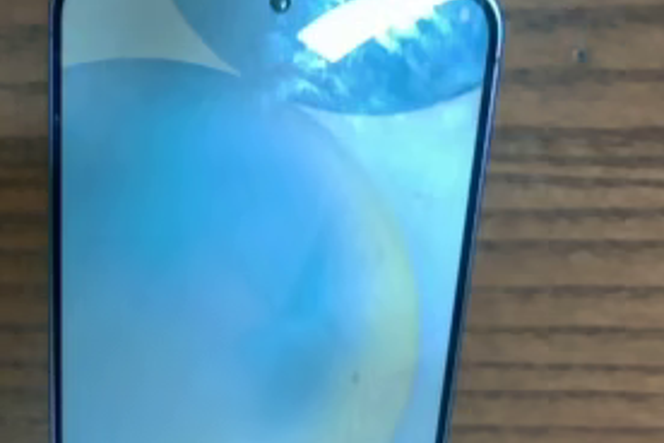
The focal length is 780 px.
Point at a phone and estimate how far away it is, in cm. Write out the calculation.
Position in the image: (275, 95)
Endpoints: (54, 329), (458, 329)
Apparent span = 458 - 54 = 404 px
True span: about 7.5 cm
Depth = focal length * true span / apparent span = 780 * 7.5 / 404 = 14.5 cm
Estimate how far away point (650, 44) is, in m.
0.142
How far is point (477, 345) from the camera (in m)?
0.155
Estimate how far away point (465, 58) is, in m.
0.135
